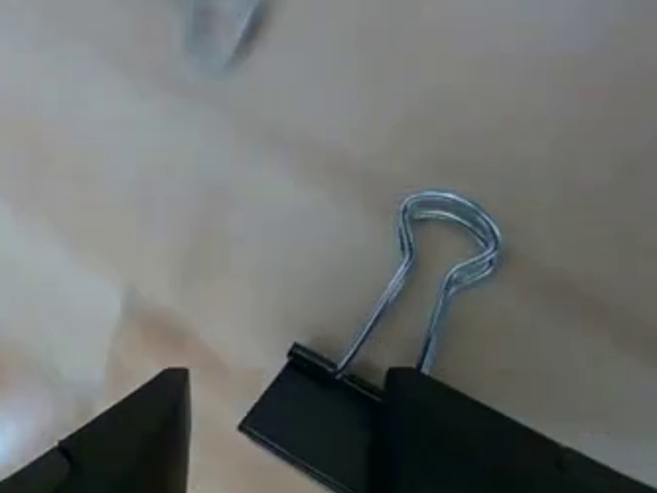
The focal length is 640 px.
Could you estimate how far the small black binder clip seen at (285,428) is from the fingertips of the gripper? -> 0.009 meters.
